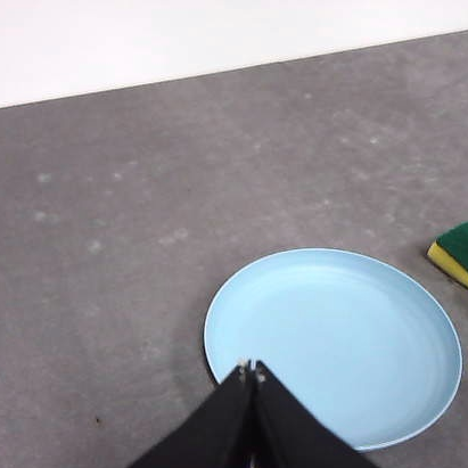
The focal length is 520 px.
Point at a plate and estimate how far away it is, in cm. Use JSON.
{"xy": [358, 341], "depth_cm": 43.3}
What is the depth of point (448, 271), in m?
0.50
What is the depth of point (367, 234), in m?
0.54
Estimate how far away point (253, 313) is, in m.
0.45
